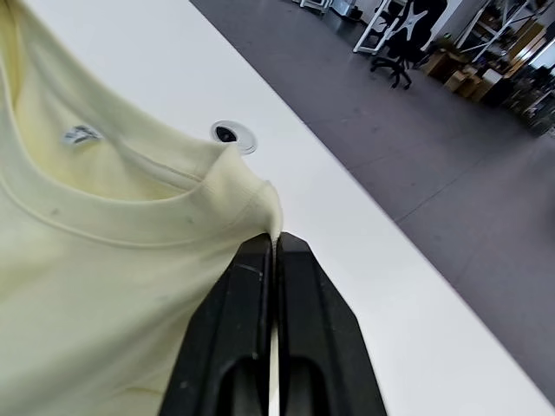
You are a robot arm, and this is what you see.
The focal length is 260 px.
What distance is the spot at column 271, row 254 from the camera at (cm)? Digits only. 8.4
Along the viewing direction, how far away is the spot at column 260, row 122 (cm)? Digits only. 36.9
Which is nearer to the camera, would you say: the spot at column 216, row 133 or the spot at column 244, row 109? spot at column 216, row 133
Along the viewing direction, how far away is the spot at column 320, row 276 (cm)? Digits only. 7.0
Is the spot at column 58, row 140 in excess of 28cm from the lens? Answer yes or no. No
